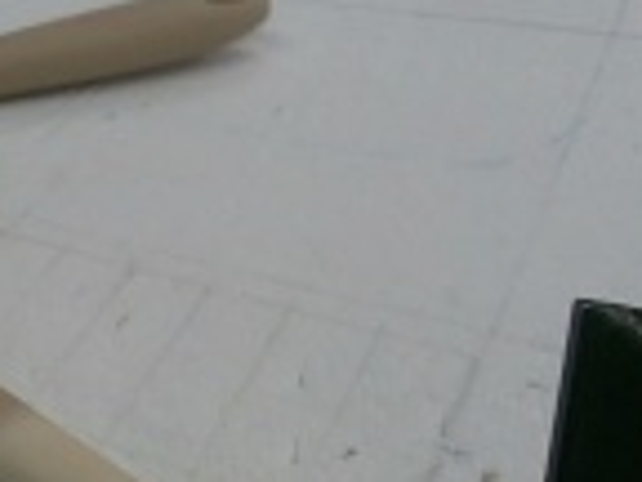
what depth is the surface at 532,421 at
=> That's 19.2 centimeters.
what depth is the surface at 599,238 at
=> That's 23.1 centimeters.
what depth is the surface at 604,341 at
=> That's 9.9 centimeters.
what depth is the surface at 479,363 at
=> That's 20.3 centimeters.
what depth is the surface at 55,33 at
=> That's 27.9 centimeters.
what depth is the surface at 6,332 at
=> That's 20.9 centimeters.
